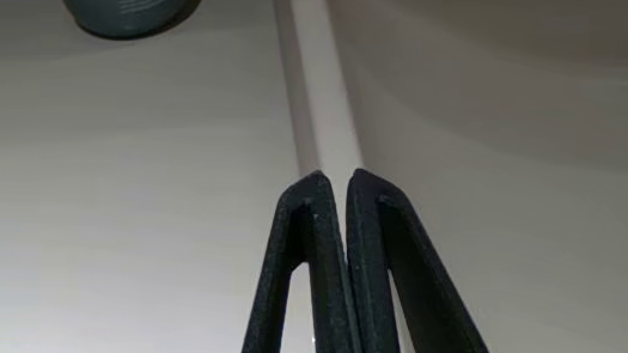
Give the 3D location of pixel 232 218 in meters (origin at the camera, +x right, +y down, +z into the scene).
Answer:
(-0.037, 0.019, 0.344)

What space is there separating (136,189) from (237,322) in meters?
0.093

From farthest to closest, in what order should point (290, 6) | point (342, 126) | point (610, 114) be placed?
1. point (610, 114)
2. point (290, 6)
3. point (342, 126)

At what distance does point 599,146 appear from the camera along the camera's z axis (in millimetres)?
448

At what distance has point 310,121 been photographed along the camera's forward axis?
28.5 centimetres

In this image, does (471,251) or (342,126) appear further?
(471,251)

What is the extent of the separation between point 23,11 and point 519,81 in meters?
0.305

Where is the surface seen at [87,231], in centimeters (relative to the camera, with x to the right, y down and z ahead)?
(-10.3, 2.5, 34.5)

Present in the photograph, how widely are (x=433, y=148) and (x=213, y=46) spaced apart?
0.134 m

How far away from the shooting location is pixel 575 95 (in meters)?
0.474

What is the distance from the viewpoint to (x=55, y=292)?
0.323 metres

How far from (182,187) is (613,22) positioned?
0.285 m

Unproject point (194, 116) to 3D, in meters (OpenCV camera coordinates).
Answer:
(-0.061, -0.030, 0.393)

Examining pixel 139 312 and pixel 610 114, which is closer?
pixel 139 312

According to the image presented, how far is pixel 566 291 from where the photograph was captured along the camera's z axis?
1.227ft

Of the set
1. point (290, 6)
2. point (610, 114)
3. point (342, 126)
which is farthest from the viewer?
point (610, 114)

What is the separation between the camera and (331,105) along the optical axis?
28.8 cm

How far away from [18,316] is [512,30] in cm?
32.5

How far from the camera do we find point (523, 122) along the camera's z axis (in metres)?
0.449

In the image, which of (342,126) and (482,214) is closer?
(342,126)

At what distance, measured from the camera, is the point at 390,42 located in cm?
43.8

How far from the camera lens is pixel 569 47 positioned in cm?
48.2

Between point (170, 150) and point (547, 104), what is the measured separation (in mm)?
226
